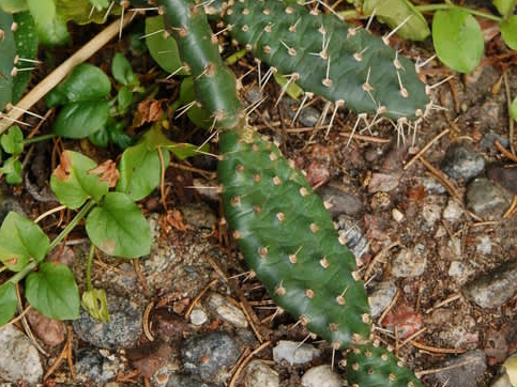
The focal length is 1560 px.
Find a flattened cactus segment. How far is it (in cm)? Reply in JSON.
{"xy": [290, 240], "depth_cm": 61.9}
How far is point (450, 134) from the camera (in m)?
0.70
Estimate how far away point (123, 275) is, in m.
0.66
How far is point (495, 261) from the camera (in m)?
0.68
